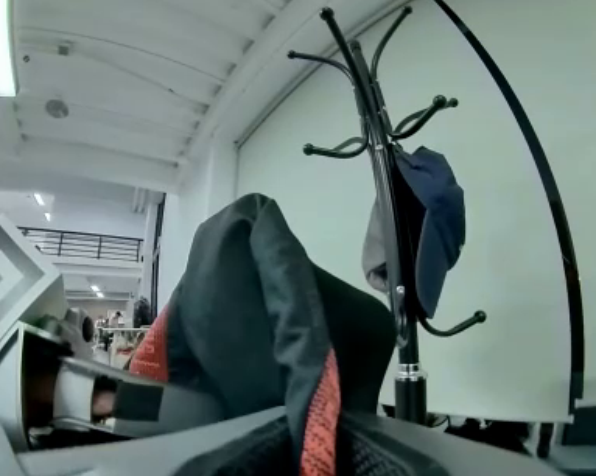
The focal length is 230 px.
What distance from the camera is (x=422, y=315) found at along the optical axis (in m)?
0.290

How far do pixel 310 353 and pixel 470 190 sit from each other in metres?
0.737

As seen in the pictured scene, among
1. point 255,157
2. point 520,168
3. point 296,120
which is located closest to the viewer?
point 520,168

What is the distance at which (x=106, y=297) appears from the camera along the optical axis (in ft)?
19.332

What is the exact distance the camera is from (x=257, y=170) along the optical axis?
5.541ft

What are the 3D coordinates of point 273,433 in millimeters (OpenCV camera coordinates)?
(-11, 71, 68)

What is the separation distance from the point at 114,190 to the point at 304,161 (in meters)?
6.918

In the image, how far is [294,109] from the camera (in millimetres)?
1471

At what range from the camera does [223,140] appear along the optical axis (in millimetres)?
2017

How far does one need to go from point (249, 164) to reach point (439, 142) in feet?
4.598

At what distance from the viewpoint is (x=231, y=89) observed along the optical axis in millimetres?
1670

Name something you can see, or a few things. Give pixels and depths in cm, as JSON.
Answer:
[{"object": "rack", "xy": [388, 192], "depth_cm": 36.3}]

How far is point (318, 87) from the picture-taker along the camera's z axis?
133.2 cm

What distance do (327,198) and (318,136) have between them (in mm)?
390

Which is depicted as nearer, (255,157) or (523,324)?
(523,324)

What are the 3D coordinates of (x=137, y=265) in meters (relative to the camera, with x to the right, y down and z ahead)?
(-4.876, 0.634, 6.488)

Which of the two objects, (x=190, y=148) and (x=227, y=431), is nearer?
(x=227, y=431)

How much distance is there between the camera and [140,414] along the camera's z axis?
0.080 m
